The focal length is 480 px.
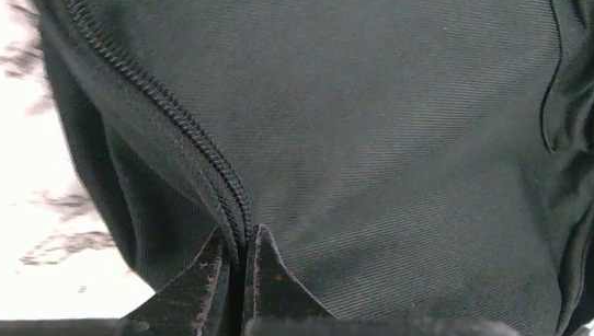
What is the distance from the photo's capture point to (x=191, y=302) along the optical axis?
8.4 centimetres

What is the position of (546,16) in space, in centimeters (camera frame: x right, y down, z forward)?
(13.1, -7.9, 25.8)

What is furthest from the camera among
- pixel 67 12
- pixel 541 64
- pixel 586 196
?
pixel 586 196

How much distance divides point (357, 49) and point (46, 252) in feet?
0.478

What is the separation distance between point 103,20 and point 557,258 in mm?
321

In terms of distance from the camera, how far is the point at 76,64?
0.481ft

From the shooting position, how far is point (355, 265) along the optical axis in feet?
0.724

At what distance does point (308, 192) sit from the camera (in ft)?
0.654

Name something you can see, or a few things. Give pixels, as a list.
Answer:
- zipper [160, 105]

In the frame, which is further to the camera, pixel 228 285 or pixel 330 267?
pixel 330 267

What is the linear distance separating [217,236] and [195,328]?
5.9cm

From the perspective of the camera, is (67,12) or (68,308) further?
(68,308)

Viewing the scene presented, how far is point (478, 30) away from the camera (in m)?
0.235

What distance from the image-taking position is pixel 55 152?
0.160m

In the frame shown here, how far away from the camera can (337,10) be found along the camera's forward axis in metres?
0.192

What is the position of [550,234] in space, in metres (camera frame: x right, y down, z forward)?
(0.168, 0.045, 0.325)

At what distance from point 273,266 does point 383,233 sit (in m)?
0.130

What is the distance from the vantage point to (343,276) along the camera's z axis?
0.713 feet
